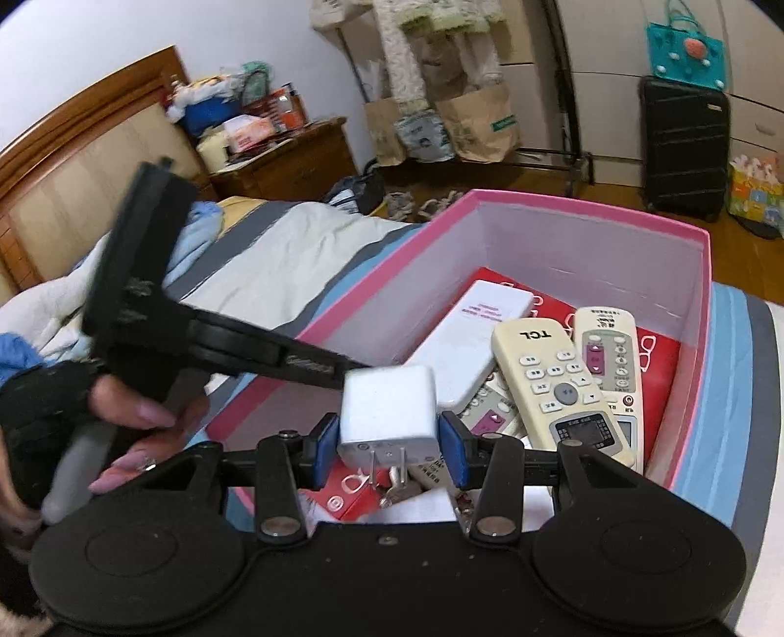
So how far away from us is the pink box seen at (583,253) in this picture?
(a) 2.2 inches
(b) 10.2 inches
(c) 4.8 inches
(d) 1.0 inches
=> b
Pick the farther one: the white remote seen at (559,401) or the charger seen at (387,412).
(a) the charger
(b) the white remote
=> b
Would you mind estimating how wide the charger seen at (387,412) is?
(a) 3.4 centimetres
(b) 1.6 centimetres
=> a
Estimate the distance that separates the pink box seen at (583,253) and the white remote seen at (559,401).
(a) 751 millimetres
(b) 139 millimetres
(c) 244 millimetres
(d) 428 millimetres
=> b
